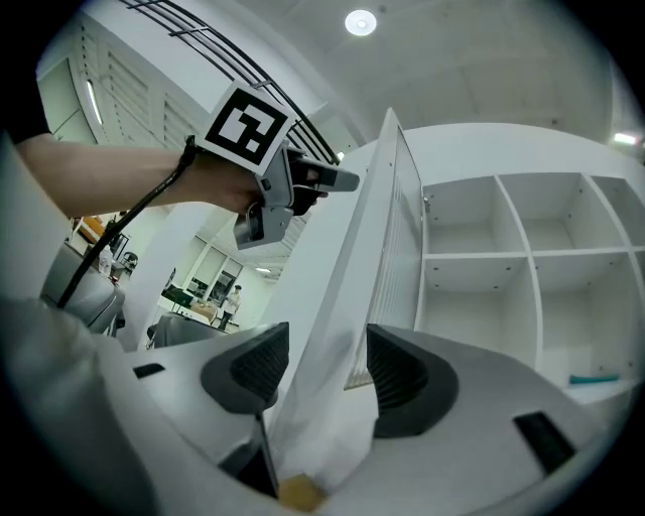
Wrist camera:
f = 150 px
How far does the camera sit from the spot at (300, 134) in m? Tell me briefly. 1.91 m.
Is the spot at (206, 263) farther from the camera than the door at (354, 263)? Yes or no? yes
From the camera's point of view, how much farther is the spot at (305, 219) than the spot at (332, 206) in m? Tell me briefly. Close to 0.28 m.
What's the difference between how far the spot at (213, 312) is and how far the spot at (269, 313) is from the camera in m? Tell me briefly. Close to 2.85 m.
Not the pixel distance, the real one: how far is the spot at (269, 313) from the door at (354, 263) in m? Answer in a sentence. That's roughly 1.19 m.
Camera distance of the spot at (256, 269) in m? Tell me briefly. Somewhere near 5.30 m.
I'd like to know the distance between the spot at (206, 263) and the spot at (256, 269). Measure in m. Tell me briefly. Best guess: 1.90 m.
